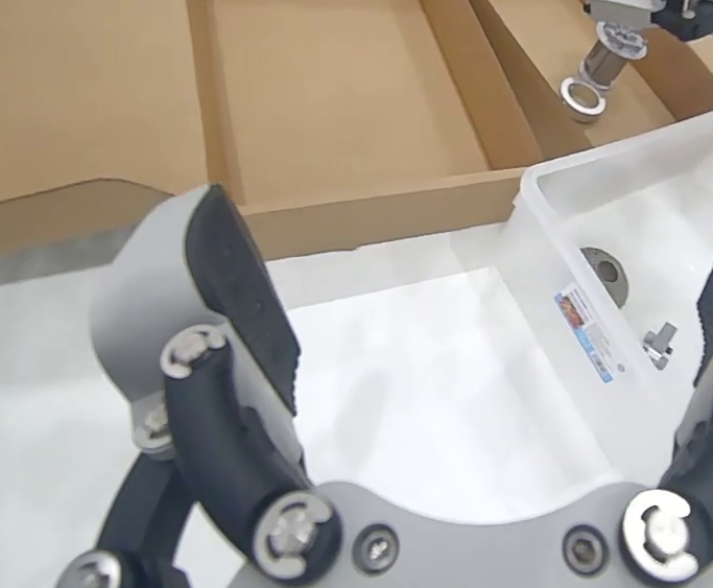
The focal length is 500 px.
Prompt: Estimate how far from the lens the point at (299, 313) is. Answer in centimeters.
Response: Somewhere near 34.5 cm.

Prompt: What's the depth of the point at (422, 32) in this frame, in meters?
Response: It's about 0.452 m away.

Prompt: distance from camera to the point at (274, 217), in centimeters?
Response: Its depth is about 29.0 cm.

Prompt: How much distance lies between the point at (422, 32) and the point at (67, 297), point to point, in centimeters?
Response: The distance is about 36.2 cm.

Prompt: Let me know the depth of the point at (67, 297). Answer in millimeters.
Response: Maybe 333 mm.

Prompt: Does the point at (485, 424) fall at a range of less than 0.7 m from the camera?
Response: yes

